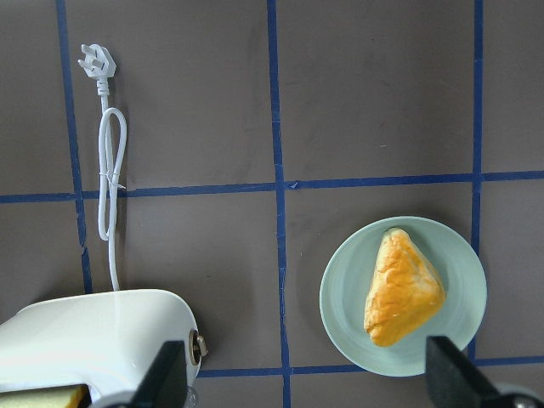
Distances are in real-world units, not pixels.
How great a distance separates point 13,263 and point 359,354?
0.45 metres

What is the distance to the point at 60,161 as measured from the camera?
0.47 m

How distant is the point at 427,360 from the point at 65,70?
484mm

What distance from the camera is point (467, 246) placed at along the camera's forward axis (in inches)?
17.94

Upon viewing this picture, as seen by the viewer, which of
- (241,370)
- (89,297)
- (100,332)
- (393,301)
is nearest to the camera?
(100,332)

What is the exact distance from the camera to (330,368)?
50.6 cm

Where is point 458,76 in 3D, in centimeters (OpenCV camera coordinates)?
(21.0, -14.5, 45.4)

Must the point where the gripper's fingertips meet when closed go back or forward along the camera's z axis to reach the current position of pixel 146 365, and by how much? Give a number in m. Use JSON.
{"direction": "forward", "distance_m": 0.195}

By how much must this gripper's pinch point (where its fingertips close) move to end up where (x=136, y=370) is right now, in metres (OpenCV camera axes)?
(-0.134, 0.088, 0.183)

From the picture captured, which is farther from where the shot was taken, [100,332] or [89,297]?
[89,297]

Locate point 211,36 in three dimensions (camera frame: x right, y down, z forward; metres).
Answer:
(-0.075, -0.189, 0.450)

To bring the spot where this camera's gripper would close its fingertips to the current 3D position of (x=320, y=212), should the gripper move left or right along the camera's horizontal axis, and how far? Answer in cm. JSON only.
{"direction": "right", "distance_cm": 4.2}

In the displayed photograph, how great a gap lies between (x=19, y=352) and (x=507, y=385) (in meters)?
0.56

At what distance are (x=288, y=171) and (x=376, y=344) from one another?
233 millimetres

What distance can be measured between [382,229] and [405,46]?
0.697 feet

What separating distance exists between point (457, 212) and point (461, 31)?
210 millimetres

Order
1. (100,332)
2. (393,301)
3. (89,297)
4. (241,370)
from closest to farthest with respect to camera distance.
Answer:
(100,332), (393,301), (89,297), (241,370)

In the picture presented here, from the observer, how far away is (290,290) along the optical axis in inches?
19.37

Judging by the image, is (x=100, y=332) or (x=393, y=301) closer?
(x=100, y=332)

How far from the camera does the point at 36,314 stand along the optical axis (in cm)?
44.3

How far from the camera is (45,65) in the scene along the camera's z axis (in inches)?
17.96

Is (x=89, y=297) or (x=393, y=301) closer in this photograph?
(x=393, y=301)

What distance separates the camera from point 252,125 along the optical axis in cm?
46.4

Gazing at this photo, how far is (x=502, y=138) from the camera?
1.520 ft

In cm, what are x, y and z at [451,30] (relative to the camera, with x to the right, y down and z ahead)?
(19.9, -19.5, 44.7)

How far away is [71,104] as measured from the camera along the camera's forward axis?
46.3cm

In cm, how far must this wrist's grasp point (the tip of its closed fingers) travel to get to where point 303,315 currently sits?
34.8
